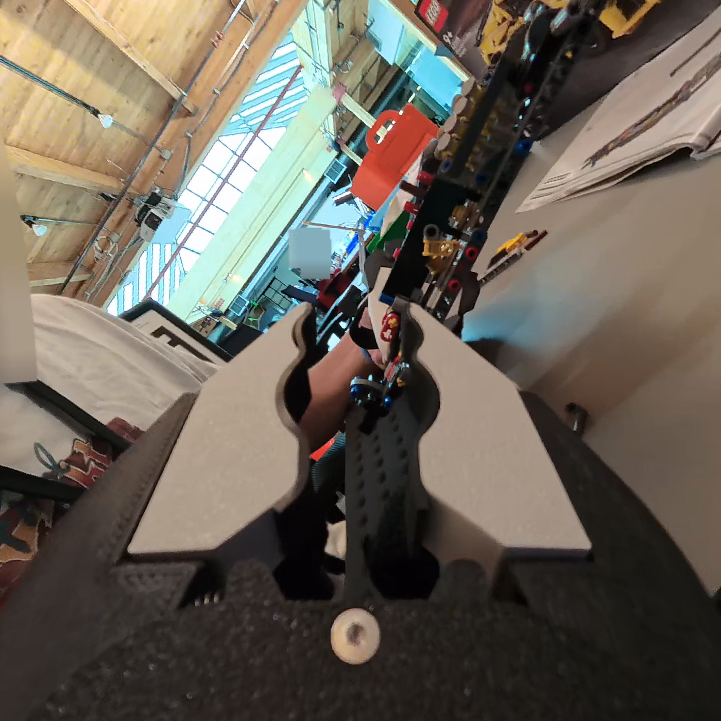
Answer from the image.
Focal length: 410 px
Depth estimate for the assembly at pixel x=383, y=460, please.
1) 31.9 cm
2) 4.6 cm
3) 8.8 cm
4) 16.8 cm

1

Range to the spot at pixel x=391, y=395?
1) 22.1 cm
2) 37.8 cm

1

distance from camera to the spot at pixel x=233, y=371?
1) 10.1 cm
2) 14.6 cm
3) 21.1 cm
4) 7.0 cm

1

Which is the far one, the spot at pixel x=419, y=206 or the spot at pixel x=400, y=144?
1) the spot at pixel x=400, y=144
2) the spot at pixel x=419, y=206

1

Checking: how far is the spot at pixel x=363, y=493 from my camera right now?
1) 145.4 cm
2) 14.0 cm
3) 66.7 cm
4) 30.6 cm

4

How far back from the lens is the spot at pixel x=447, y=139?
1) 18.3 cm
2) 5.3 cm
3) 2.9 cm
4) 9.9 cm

1

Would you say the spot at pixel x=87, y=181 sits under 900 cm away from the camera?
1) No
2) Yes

2

